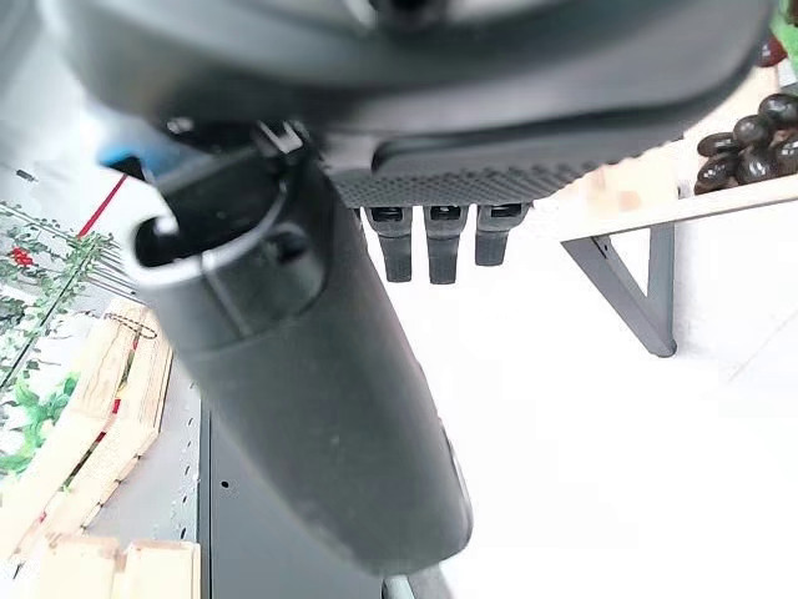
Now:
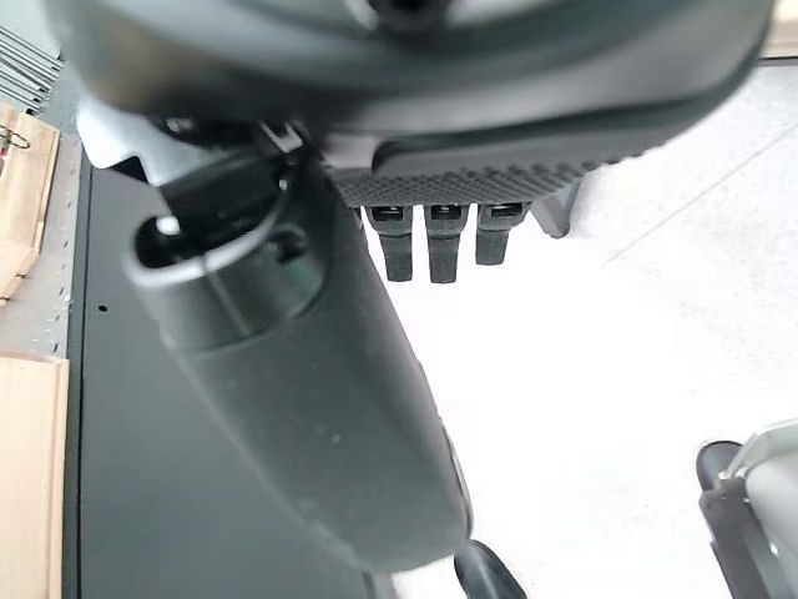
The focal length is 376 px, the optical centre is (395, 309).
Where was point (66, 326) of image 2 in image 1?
[195, 507]
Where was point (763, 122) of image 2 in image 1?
out of view
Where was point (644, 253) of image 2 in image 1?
[785, 362]
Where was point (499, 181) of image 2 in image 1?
on the gripper
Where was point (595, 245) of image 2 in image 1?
[723, 359]
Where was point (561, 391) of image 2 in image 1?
[748, 539]
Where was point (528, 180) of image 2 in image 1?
on the gripper
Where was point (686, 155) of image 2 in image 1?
[786, 259]
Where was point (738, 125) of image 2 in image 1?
out of view
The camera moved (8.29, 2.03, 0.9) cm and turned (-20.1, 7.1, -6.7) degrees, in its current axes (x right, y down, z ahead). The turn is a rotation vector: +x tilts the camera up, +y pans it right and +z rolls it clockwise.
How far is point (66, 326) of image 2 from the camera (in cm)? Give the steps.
In image 1: (195, 507)
Lens distortion: small
With the camera's turn undone = (195, 507) rotated by (20.1, -7.1, 6.7) degrees = (142, 343)
Parallax in x = 142 - 66 = 76 px
Pixels from centre = 142 - 395 = -253 px
Depth = (focal length * move right - pixels from centre * move ahead) / parallax = (376 * 8.29 - (-253) * 0.9) / 76 = (3117.04 - (-227.7)) / 76 = 3344.74 / 76 = 44.0 cm
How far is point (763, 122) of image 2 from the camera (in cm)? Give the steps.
In image 1: out of view, so can't triangulate
Estimated depth ~ 47.2 cm
